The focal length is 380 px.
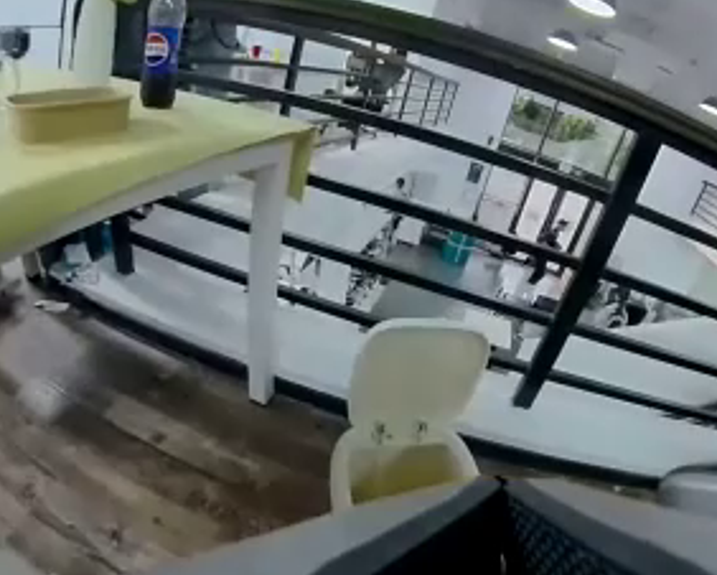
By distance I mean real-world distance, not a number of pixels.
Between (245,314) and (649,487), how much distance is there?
142.3 centimetres

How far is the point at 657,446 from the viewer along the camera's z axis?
0.94 metres

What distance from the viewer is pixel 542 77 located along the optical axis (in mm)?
647

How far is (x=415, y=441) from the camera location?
608mm

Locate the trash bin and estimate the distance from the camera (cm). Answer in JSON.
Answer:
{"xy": [405, 413], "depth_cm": 58.6}

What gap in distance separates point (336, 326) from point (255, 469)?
0.54 meters

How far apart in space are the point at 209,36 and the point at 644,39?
5152mm

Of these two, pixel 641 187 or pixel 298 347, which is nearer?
pixel 641 187

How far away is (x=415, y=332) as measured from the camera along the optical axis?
1.567 feet

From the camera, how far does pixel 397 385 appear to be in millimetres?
538

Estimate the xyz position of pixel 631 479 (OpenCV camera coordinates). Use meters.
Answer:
(0.790, 0.608, 0.887)

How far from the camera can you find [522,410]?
3.482ft

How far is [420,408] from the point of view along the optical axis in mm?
581

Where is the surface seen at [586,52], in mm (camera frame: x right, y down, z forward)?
(3066, -3540, 4380)

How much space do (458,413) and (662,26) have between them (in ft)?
18.36

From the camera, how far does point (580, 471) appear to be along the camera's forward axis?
0.93 m

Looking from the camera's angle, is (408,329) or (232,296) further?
(232,296)

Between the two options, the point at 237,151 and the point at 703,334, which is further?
the point at 703,334
